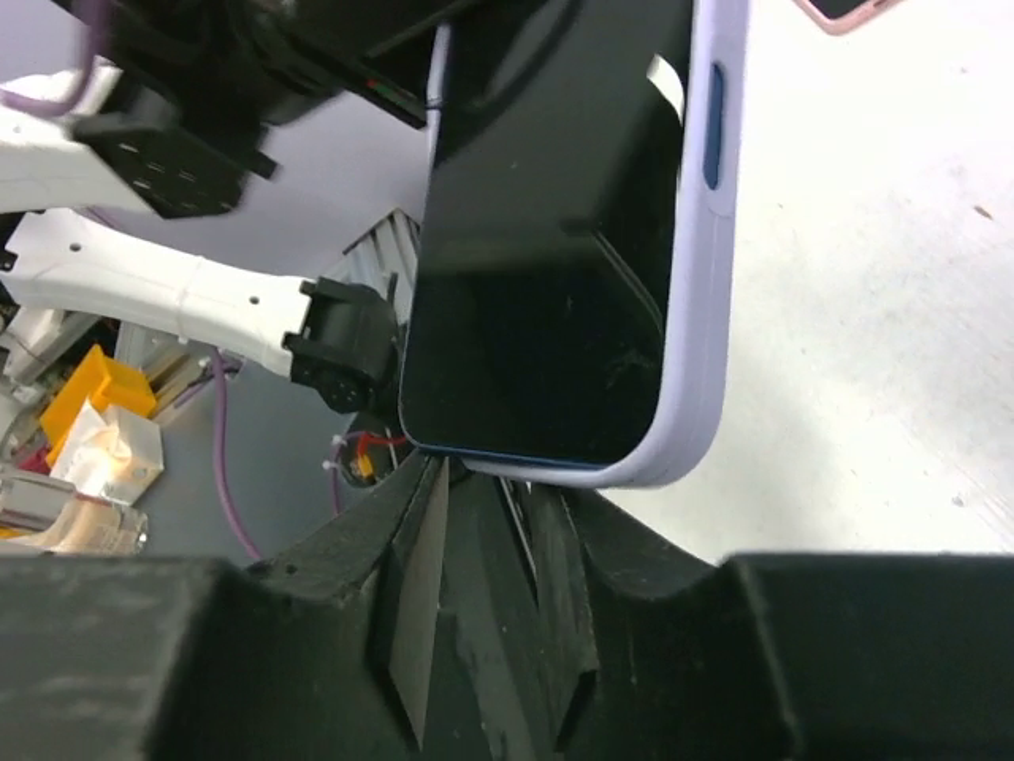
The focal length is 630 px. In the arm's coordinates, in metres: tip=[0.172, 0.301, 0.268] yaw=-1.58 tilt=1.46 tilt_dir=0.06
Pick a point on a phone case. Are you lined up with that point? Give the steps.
Phone case: pixel (677, 439)
Spot straight below the gripper: (491, 456)
Offset right in the picture: about 0.053 m
Offset up in the picture: about -0.025 m (measured parallel to the ground, though from here the point appears above the landing spot)
Picture right, in the arm's axes = (cos(yaw), sin(yaw)) = (cos(-1.58), sin(-1.58)) = (-0.009, -1.000)
Picture up, in the arm's axes = (-sin(yaw), cos(yaw)) = (1.000, -0.009)
Move = offset right * picture right + offset up * picture up = 0.053 * (-0.009, -1.000) + (-0.025) * (1.000, -0.009) = (-0.025, -0.053) m
Target = tip + move = (0.172, 0.301) + (-0.025, -0.053) = (0.147, 0.248) m
Length of the move = sqrt((-0.025)^2 + (-0.053)^2) = 0.059 m
Lined up (within 0.02 m)? 0.059 >= 0.02, so no
